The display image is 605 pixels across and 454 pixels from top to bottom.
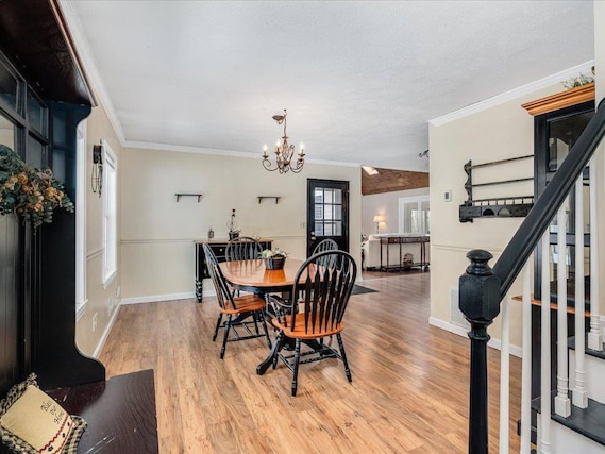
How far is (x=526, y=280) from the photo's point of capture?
3.08 ft

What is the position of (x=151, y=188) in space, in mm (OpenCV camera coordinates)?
(-2256, -572, 5081)

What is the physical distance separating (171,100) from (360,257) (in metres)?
4.66

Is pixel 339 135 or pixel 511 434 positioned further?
pixel 339 135

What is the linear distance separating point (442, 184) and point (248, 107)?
2.26 metres

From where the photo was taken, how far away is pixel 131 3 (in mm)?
1824

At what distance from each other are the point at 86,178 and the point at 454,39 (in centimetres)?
287

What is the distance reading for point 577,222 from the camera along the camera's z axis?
110 centimetres

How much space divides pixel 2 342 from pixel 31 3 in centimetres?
95

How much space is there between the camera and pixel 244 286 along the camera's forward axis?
103 inches

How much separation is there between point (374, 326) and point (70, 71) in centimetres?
351

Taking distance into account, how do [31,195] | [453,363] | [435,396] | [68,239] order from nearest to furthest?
[31,195]
[68,239]
[435,396]
[453,363]

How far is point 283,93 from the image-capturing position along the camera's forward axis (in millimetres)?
3014

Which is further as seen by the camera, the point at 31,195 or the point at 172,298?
the point at 172,298

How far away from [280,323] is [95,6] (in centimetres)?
226

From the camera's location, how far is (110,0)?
1797 millimetres

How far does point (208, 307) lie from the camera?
15.5 feet

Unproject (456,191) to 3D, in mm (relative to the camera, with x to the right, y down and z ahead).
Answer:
(1650, -374, 3531)

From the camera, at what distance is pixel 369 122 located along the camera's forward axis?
12.7 ft

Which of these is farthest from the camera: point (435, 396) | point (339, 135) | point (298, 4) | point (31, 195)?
point (339, 135)

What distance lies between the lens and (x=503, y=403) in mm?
939

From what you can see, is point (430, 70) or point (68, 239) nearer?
point (68, 239)

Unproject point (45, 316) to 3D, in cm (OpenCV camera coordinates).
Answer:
(-99, 34, 131)
